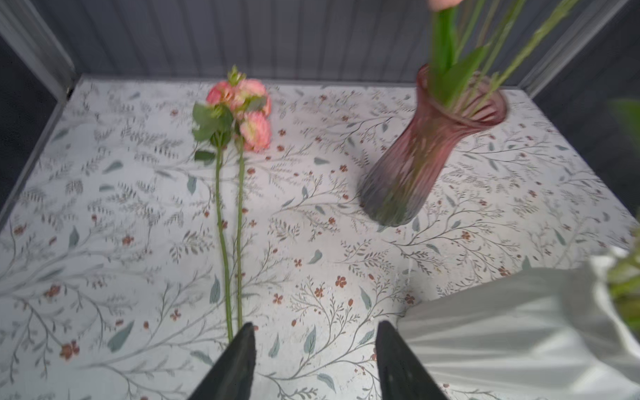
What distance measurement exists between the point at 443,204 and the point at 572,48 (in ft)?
1.971

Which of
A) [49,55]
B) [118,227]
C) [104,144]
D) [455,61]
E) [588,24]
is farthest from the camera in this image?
[588,24]

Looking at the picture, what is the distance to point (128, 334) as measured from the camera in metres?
0.278

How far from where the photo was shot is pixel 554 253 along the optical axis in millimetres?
429

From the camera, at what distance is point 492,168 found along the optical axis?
514mm

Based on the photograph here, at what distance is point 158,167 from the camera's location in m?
0.394

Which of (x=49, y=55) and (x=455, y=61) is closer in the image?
(x=455, y=61)

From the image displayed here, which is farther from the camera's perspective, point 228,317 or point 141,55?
point 141,55

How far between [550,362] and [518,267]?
32.3 cm

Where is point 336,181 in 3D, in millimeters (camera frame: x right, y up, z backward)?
(31, 31, -436)

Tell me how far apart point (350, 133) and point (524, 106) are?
53.0cm

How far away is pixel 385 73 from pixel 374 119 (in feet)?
0.586

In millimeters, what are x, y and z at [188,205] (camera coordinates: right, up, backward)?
(-208, -8, -369)

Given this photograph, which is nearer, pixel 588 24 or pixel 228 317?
pixel 228 317

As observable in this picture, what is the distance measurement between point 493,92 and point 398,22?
38.2 centimetres

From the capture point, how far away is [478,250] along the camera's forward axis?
409 millimetres

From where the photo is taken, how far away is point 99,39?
45.7 cm

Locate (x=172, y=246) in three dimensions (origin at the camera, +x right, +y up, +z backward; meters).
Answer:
(-0.213, -0.063, -0.334)

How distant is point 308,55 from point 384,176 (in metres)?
0.376

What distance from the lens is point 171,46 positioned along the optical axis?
1.604ft

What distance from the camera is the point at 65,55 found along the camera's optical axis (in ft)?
1.523

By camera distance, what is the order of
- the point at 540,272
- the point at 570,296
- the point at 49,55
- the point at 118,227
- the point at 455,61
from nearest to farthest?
the point at 570,296
the point at 540,272
the point at 455,61
the point at 118,227
the point at 49,55

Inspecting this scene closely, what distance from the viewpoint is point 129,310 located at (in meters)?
0.290
